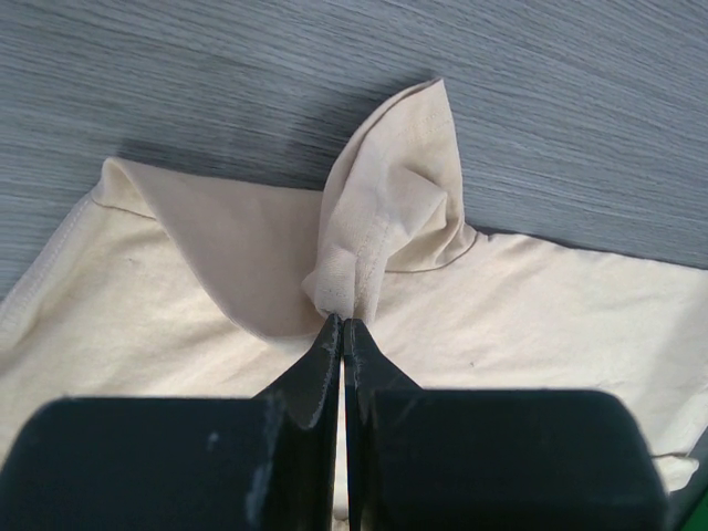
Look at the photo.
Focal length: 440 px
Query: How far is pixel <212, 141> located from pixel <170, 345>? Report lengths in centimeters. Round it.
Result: 11 cm
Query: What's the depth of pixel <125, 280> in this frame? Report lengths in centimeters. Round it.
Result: Close to 21 cm.
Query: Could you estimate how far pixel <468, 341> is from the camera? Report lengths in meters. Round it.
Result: About 0.30 m from the camera.
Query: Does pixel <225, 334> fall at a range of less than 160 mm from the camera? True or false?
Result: false
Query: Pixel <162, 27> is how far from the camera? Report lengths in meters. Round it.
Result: Roughly 0.17 m.
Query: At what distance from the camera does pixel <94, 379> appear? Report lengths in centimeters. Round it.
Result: That's 22 cm.
